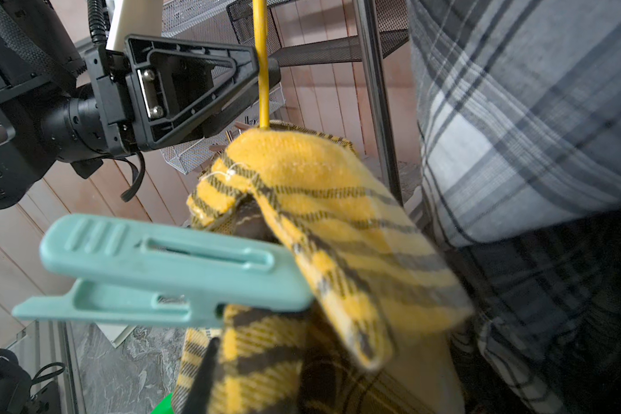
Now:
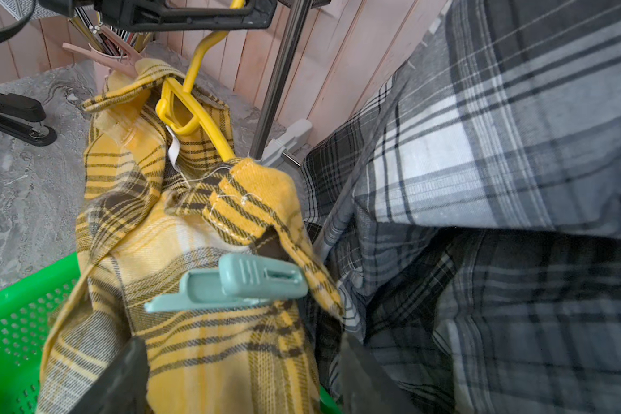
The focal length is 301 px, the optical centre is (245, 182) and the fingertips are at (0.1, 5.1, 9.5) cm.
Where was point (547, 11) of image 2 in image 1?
out of view
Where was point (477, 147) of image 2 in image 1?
[488, 131]
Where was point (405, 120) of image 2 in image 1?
[425, 133]
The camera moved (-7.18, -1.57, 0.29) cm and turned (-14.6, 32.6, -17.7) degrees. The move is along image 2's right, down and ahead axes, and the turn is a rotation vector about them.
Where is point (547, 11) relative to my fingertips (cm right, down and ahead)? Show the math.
Match in image 1: out of view, so can't triangulate
Estimated depth ≈ 10.0 cm
Right of the camera ≈ 10.1 cm
Down from the camera ≈ -5.3 cm
From the fingertips = (right, down, depth) − fingertips = (10.1, -5.3, 10.0) − (0.1, 5.1, 9.5) = (10.0, -10.4, 0.5) cm
Would closing now pinch that exact spot? no
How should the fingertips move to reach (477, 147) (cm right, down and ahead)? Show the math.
Match in image 1: (488, 131)
Lens distortion: small
Corrected for the turn = (488, 131) rotated by (14.6, -32.6, 17.7) degrees = (298, 109)
Parallax in x = 298 − 477 = -179 px
Pixels from centre = 298 − 245 = 53 px
Depth = (focal length × move right − pixels from centre × move ahead) / parallax = (301 × (-7.18) − 53 × 0.29) / (-179) = (-2161.18 − 15.37) / (-179) = -2176.55 / (-179) = 12.2 cm
Right of the camera ≈ 9.5 cm
Down from the camera ≈ -1.3 cm
From the fingertips = (right, down, depth) − fingertips = (9.5, -1.3, 12.2) − (0.1, 5.1, 9.5) = (9.4, -6.4, 2.7) cm
Would closing now pinch that exact spot? no
